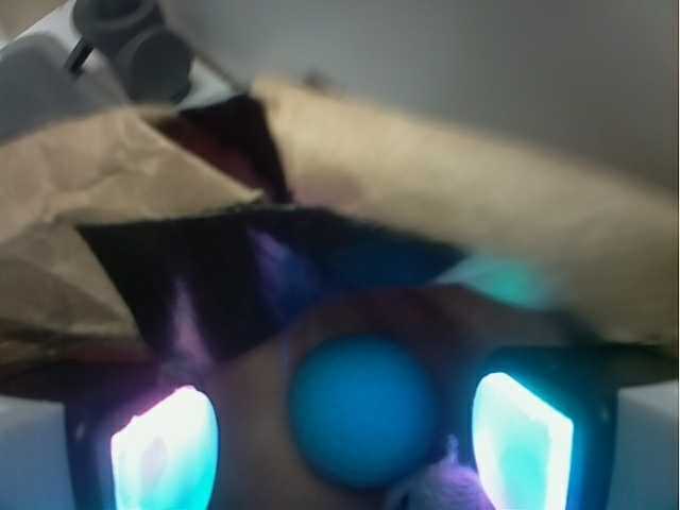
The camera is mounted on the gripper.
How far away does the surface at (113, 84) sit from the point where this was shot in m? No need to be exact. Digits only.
0.17
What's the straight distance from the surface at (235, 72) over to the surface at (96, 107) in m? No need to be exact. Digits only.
0.07
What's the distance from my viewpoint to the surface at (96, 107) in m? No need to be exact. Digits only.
0.17
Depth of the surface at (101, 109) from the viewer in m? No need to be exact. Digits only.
0.17
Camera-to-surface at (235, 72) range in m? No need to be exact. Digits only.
0.17
